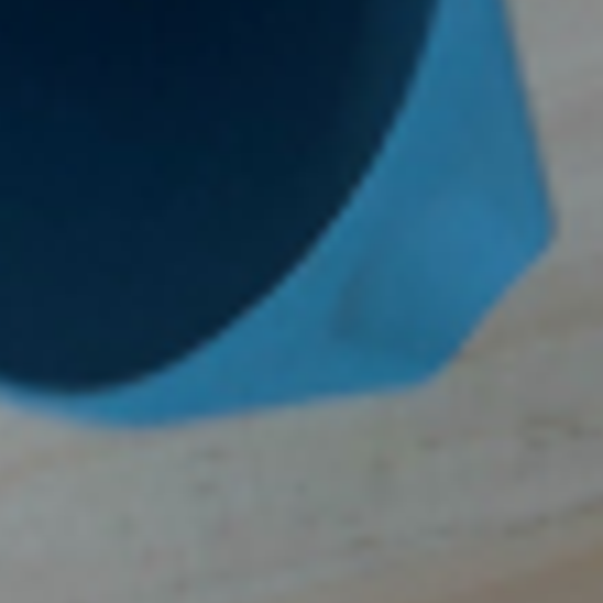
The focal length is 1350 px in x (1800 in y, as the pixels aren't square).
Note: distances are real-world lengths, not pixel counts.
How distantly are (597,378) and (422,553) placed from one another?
0.165ft

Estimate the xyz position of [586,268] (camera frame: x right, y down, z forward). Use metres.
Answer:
(0.055, -0.005, 0.261)

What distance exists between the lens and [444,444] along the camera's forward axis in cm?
28.3

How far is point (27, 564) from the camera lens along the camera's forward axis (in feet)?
0.980

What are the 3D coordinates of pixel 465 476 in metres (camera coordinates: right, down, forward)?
(0.035, 0.028, 0.286)

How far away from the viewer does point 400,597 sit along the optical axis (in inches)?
11.83

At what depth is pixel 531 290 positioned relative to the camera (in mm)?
264

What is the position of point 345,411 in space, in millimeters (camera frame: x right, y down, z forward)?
(9, 17, 280)

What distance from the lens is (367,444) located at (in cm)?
28.4

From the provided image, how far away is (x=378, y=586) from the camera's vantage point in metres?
0.300

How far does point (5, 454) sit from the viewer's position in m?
0.287

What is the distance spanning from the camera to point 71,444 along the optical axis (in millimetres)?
286

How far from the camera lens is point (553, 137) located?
24.9 cm
